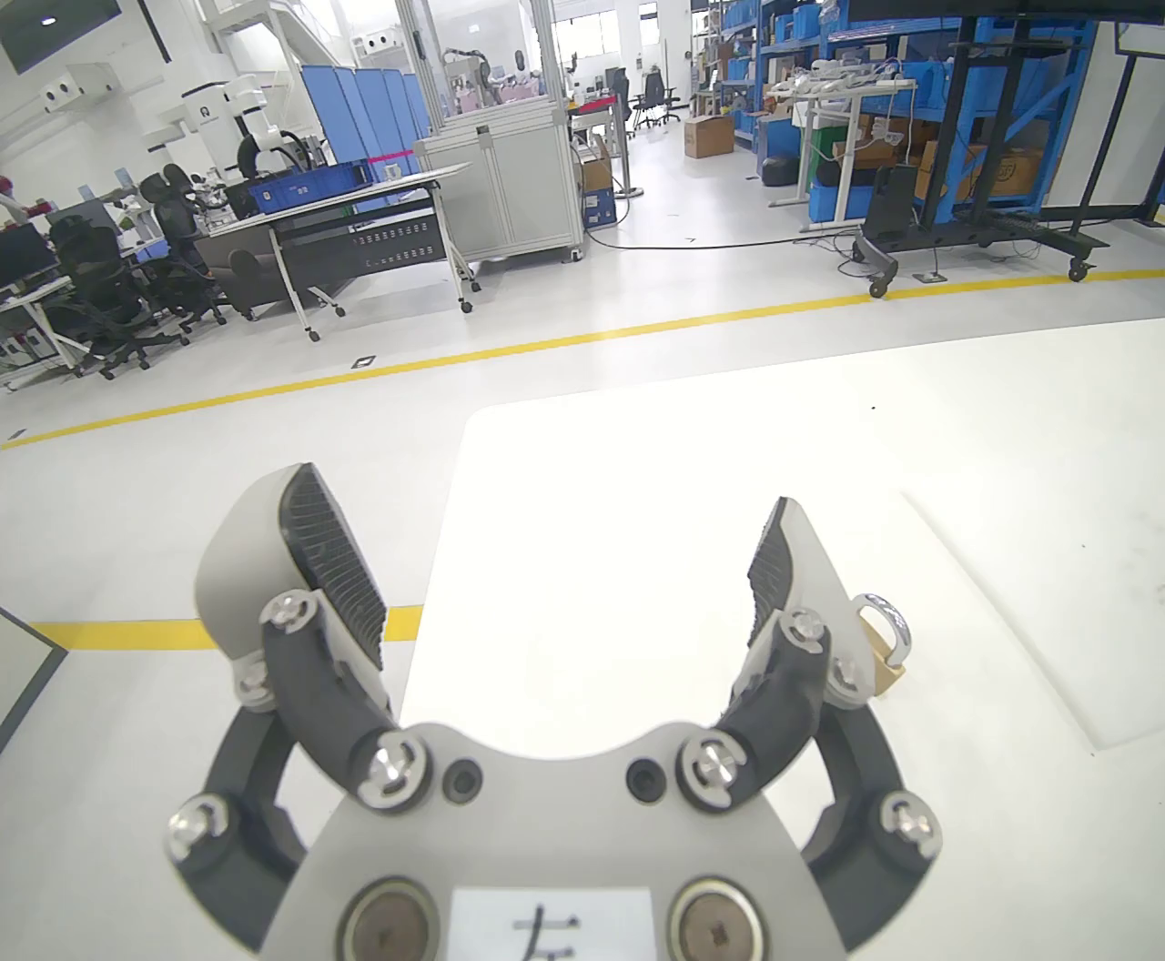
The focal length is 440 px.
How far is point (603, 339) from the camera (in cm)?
209.9
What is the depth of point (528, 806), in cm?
5.7
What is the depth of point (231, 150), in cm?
276.8
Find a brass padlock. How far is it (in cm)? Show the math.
Location: (887, 659)
Opposite edges: (877, 595), (896, 680)
Size in pixels = √((896 − 877)² + (680 − 595)²) = 87 px
Real size ≈ 4.6 cm
Distance = focal length × real size ÷ size in pixels = 440 × 4.6 ÷ 87 = 23.3 cm
